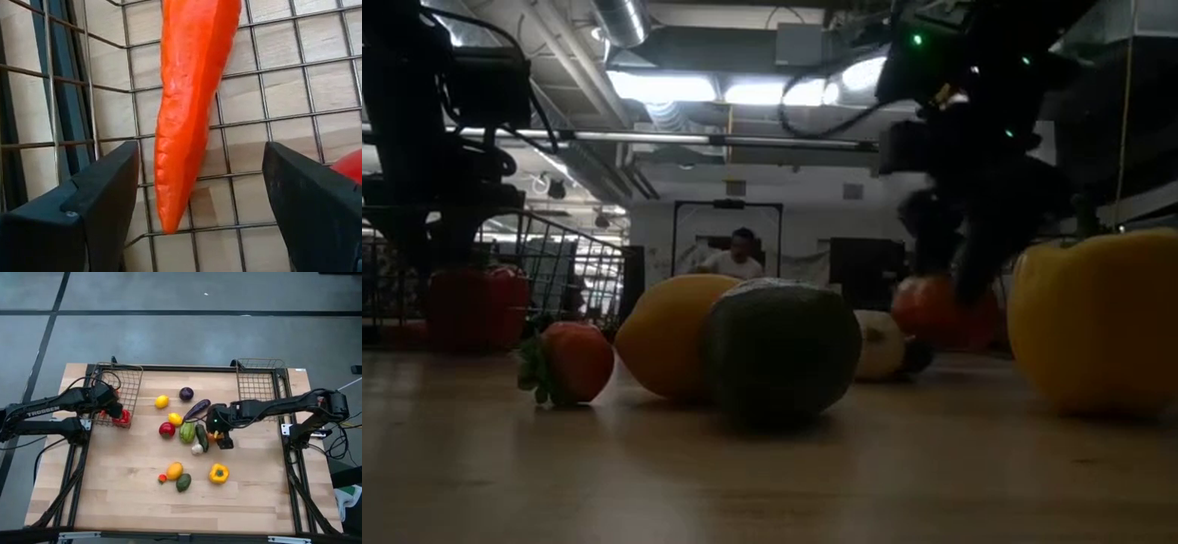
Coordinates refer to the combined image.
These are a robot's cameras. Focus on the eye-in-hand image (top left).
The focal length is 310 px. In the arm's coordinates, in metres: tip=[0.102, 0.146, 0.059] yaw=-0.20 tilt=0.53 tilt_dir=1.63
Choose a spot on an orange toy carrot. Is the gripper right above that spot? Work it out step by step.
Orange toy carrot: at (190, 81)
Spot straight below the gripper: (198, 156)
Error right in the picture: about -0.002 m
Error up in the picture: about 0.034 m
Picture right, in the arm's axes = (cos(yaw), sin(yaw)) = (cos(-0.20), sin(-0.20)) = (0.980, -0.199)
Picture up, in the arm's axes = (-sin(yaw), cos(yaw)) = (0.199, 0.980)
Move = error right * picture right + error up * picture up = -0.002 * (0.980, -0.199) + 0.034 * (0.199, 0.980) = (0.005, 0.034) m
Goal = tip + move = (0.102, 0.146) + (0.005, 0.034) = (0.107, 0.180) m
Distance to move = sqrt(0.005^2 + 0.034^2) = 0.034 m
Lined up (within 0.02 m)? 0.034 >= 0.02, so no
